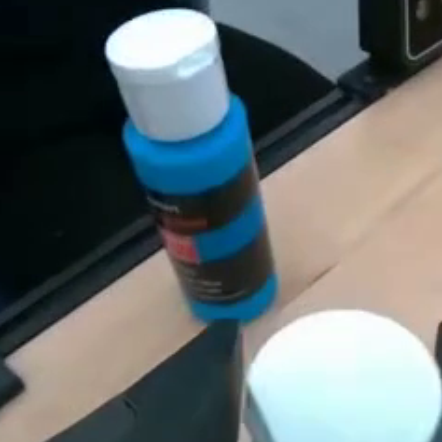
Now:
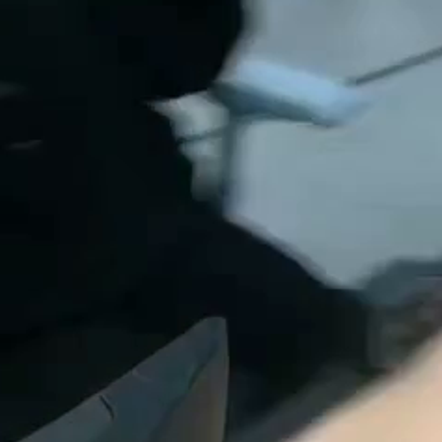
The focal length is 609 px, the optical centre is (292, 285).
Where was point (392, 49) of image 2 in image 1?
out of view
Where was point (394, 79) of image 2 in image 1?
out of view
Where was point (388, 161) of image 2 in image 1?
out of view
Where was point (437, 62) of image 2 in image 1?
out of view
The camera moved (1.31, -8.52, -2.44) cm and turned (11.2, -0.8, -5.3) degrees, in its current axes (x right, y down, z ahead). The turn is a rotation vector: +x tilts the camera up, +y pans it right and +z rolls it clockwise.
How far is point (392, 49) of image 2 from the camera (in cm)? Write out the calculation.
In image 1: out of view, so can't triangulate
Estimated depth ≈ 291.1 cm
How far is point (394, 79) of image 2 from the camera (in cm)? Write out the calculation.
In image 1: out of view, so can't triangulate
Estimated depth ≈ 274.7 cm
